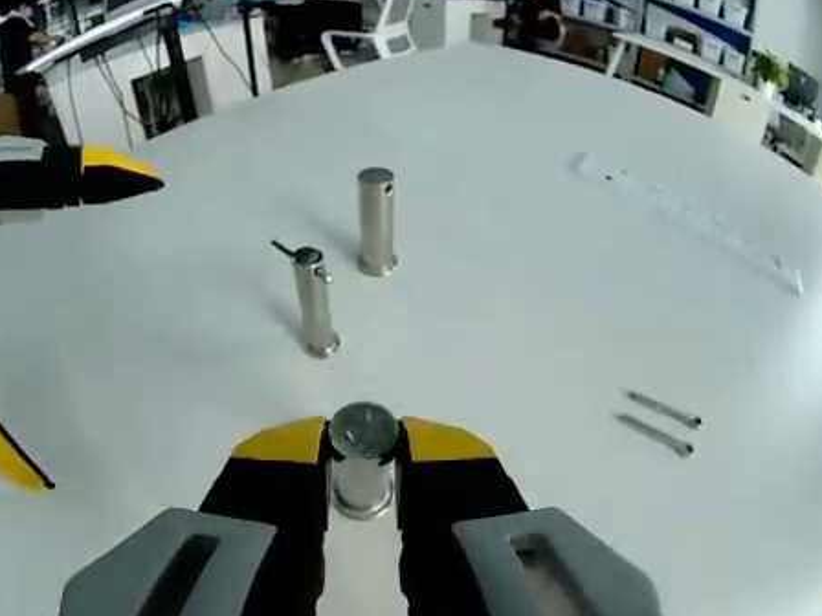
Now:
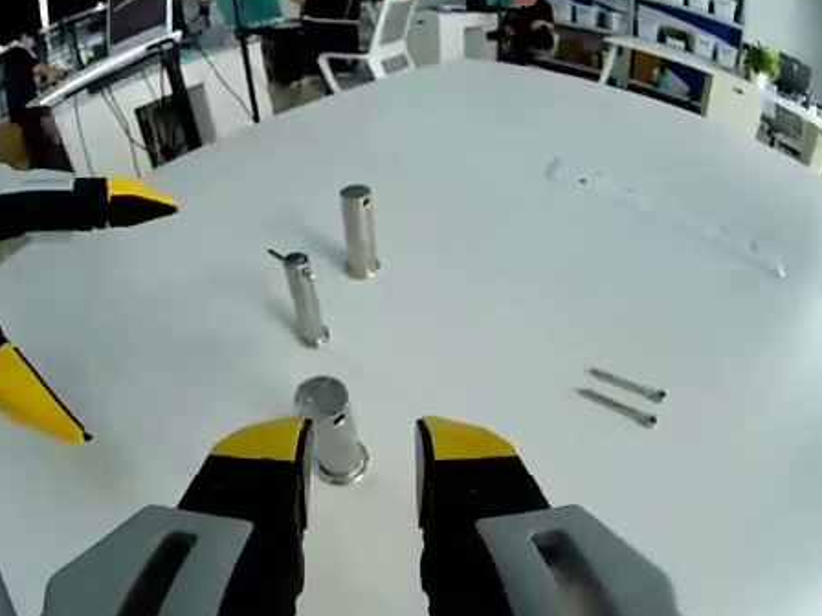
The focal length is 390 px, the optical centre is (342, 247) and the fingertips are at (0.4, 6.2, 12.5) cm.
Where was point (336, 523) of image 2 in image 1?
[353, 559]
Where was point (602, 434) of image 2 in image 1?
[637, 462]
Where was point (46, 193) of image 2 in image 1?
[11, 164]
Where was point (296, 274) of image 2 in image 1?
[307, 273]
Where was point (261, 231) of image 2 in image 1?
[264, 216]
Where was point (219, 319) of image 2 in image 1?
[212, 318]
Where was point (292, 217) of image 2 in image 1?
[299, 201]
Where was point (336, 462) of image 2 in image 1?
[357, 495]
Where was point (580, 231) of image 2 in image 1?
[608, 233]
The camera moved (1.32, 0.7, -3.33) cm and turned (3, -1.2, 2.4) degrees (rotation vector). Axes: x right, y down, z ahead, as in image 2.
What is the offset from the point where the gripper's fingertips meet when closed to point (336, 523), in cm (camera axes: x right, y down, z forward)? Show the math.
In image 1: (353, 559)
Lens distortion: too large to triangulate
Estimated depth ≈ 14.2 cm
Right of the camera ≈ -0.3 cm
Down from the camera ≈ 12.3 cm
From the fingertips = (right, down, depth) - fingertips = (-0.3, 12.3, 14.2) - (0.4, 6.2, 12.5) = (-0.7, 6.1, 1.7) cm
If I closed now, would that point be between the fingertips? no
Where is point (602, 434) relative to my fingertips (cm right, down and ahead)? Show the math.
In image 1: (637, 462)
Lens distortion: too large to triangulate
Estimated depth ≈ 15.1 cm
Right of the camera ≈ 13.4 cm
Down from the camera ≈ 9.7 cm
From the fingertips = (right, down, depth) - fingertips = (13.4, 9.7, 15.1) - (0.4, 6.2, 12.5) = (13.0, 3.5, 2.6) cm
If I closed now, would that point be between the fingertips? no
